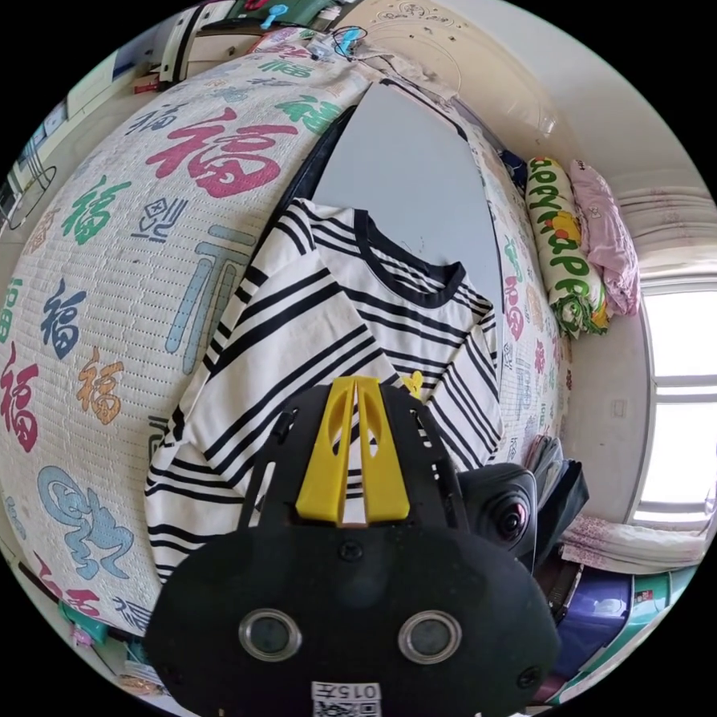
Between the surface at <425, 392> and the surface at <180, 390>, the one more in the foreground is the surface at <180, 390>.
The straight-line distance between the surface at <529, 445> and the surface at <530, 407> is 4.3 inches.
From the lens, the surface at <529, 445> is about 19.0 inches away.
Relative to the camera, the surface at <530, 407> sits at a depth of 19.1 inches.
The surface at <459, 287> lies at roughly 11.9 inches from the camera.
